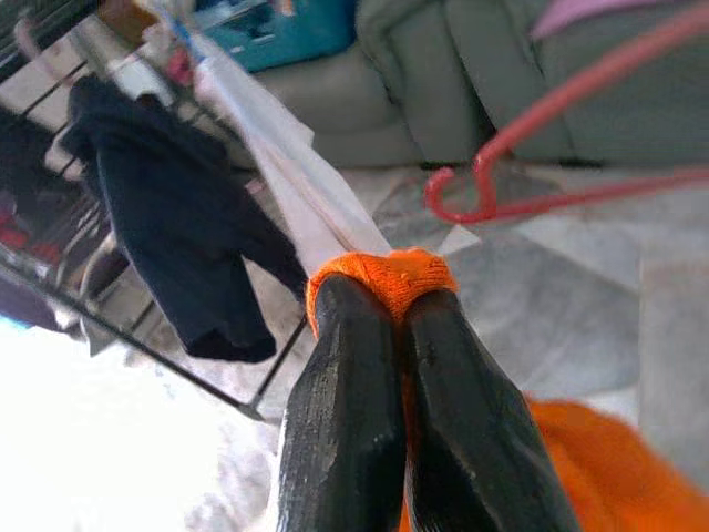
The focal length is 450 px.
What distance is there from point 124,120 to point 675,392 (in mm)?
900

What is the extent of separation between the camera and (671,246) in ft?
2.914

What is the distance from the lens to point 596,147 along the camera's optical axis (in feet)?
3.249

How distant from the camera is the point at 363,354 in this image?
0.217 feet

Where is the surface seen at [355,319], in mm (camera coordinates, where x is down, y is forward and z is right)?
(9, 72, 0)

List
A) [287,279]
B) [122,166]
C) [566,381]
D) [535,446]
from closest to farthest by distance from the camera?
[535,446] < [122,166] < [287,279] < [566,381]

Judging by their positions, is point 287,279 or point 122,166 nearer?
point 122,166

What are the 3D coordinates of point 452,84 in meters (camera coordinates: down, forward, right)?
(-0.429, 1.062, 0.225)

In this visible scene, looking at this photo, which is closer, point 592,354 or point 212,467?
point 592,354

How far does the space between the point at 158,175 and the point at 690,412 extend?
2.801 feet

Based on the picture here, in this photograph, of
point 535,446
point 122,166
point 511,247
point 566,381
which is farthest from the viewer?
point 511,247

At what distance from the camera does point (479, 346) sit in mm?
70

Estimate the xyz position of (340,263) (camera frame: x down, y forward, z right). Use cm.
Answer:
(-0.1, 9.0, -0.3)

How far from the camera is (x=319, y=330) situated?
3.04 inches

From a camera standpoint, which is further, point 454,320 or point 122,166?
point 122,166

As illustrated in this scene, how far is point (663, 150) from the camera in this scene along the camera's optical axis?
3.010 ft

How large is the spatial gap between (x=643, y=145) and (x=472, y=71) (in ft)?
1.287

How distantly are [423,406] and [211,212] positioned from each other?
0.512 metres

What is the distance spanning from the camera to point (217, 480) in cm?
105.1

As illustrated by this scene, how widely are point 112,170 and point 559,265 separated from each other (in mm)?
863

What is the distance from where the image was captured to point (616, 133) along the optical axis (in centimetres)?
92.8

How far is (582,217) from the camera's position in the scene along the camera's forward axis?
101.2 centimetres

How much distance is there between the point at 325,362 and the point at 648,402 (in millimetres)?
872
